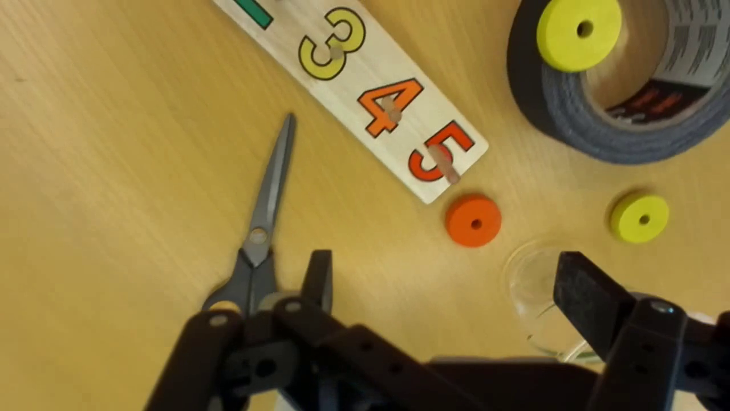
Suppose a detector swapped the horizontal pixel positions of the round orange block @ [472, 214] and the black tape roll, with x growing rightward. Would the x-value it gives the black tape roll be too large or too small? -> too small
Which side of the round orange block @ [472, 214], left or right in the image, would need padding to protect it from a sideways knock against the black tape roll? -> right
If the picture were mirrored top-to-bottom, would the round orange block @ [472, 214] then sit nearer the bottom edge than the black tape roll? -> no
